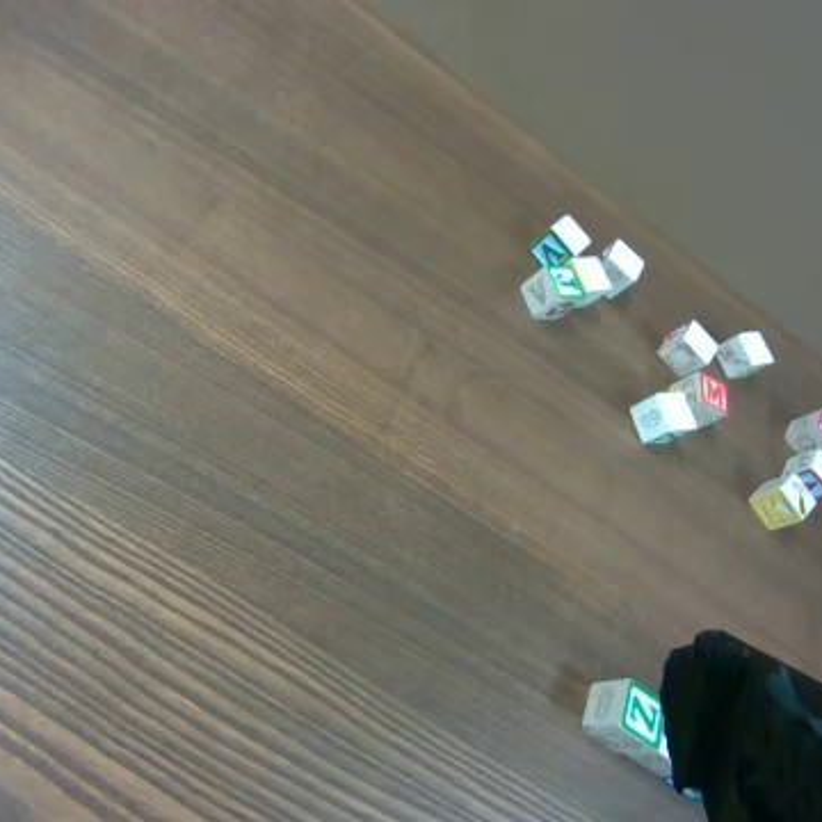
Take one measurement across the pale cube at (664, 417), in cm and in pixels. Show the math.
Real size ~ 4.0 cm
Edges: (636, 429), (689, 407)
Apparent size = sqrt((689 - 636)**2 + (429 - 407)**2) = 57 px
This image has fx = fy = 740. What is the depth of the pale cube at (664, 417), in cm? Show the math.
Depth = focal length * real size / apparent size = 740 * 4.0 / 57 = 51.9 cm
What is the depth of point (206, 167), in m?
0.48
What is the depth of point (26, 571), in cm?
33.2
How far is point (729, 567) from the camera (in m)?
0.54
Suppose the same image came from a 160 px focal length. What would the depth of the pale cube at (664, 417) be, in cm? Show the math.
Depth = focal length * real size / apparent size = 160 * 4.0 / 57 = 11.2 cm
